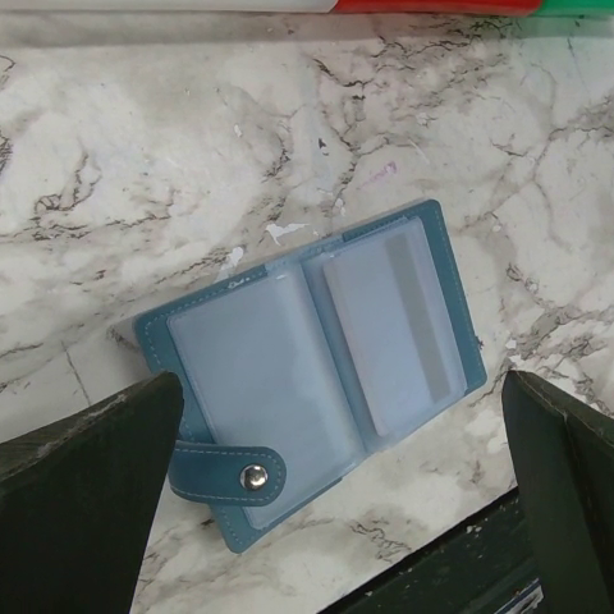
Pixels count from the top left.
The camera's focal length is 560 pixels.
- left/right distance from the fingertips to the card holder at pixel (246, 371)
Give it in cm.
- 4.2 centimetres left or so.
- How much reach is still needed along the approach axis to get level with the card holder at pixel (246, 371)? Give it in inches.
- Still 1.7 inches.
